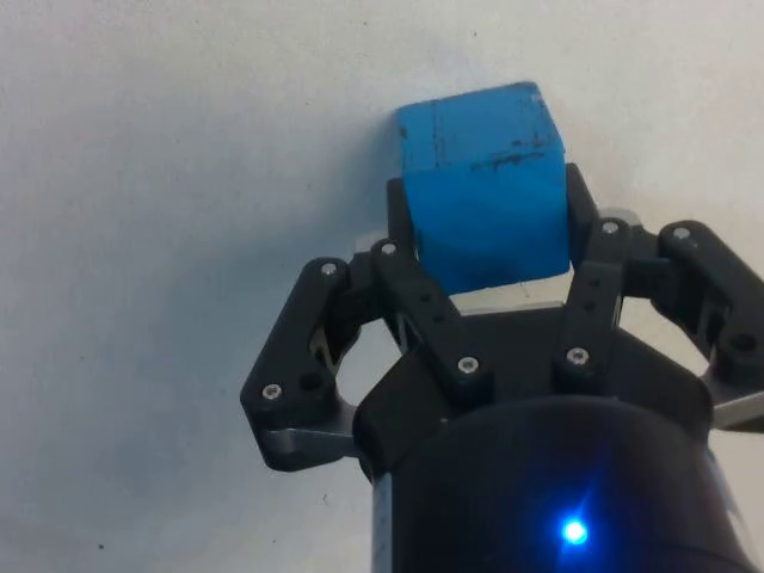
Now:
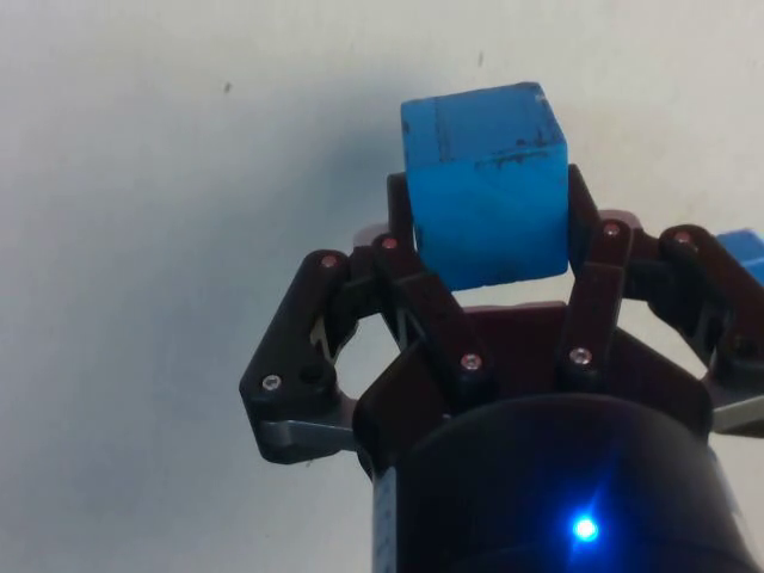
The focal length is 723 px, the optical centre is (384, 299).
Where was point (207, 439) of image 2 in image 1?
[212, 278]
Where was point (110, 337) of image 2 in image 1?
[75, 99]
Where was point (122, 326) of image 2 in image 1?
[94, 82]
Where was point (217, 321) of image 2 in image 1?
[242, 90]
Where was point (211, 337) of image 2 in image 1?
[231, 116]
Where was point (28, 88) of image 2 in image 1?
out of view
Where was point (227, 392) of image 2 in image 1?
[247, 208]
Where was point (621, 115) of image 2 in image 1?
out of view
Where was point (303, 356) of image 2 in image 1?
moved
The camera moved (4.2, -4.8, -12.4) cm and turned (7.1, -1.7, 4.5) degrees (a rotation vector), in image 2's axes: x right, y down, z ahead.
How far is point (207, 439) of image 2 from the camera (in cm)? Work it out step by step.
Match in image 1: (212, 278)
Lens distortion: small
With the camera's turn undone = (212, 278) rotated by (-7.1, 1.7, -4.5) degrees = (236, 380)
Disparity in y = 380 − 439 = -59 px
Pixels from centre = 380 − 299 = 81 px
Depth = (focal length × move down − pixels from centre × move ahead) ÷ disparity = (723 × (-4.8) − 81 × (-12.4)) ÷ (-59) = (-3470.4 − (-1004.4)) ÷ (-59) = -2466 ÷ (-59) = 41.8 cm
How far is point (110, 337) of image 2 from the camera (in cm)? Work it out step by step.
Match in image 1: (75, 99)
Lens distortion: small
With the camera's turn undone = (75, 99) rotated by (-7.1, 1.7, -4.5) degrees = (96, 217)
Disparity in y = 217 − 337 = -120 px
Pixels from centre = 217 − 299 = -82 px
Depth = (focal length × move down − pixels from centre × move ahead) ÷ disparity = (723 × (-4.8) − (-82) × (-12.4)) ÷ (-120) = (-3470.4 − 1016.8) ÷ (-120) = -4487.2 ÷ (-120) = 37.4 cm
